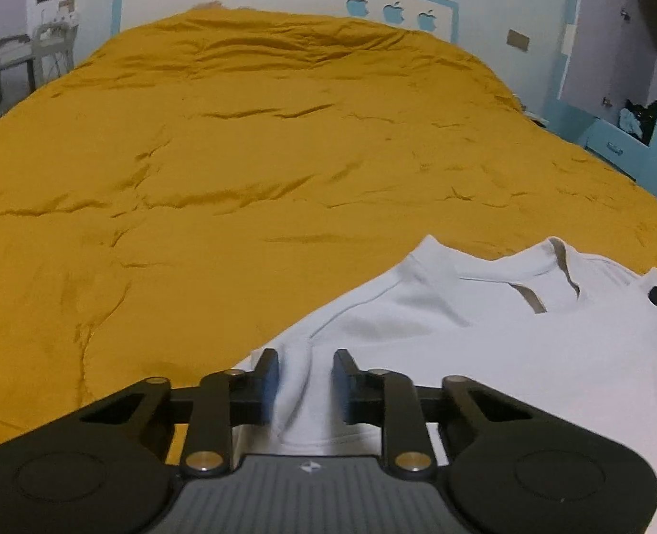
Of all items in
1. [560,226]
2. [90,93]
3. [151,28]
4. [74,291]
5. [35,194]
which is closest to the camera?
[74,291]

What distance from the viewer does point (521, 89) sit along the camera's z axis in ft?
5.632

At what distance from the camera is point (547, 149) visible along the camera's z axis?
2.313 ft

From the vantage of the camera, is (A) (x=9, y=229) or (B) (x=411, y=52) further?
(B) (x=411, y=52)

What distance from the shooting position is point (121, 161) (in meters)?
0.388

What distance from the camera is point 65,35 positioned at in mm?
979

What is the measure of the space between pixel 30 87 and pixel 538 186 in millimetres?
1767

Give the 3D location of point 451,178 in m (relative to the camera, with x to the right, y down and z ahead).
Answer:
(0.165, -0.118, 0.451)

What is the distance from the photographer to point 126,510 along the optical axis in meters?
0.043

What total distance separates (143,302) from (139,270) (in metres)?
0.036

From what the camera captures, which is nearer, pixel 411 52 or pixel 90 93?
pixel 90 93

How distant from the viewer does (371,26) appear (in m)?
1.195

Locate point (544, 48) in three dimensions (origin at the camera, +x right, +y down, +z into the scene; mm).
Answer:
(1295, -1296, 1547)

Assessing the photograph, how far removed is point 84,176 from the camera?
1.131ft

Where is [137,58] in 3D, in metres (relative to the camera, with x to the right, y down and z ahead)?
(-0.599, -0.670, 0.881)

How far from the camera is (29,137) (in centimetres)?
41.9

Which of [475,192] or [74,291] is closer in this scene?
[74,291]

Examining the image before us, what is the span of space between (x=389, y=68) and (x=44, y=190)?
46.64 inches

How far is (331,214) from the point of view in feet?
1.092

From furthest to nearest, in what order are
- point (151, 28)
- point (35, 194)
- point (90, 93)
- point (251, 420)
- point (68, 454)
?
point (151, 28)
point (90, 93)
point (35, 194)
point (251, 420)
point (68, 454)

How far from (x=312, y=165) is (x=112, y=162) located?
258 mm

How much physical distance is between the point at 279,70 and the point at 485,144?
714 mm

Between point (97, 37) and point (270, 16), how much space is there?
0.892 metres
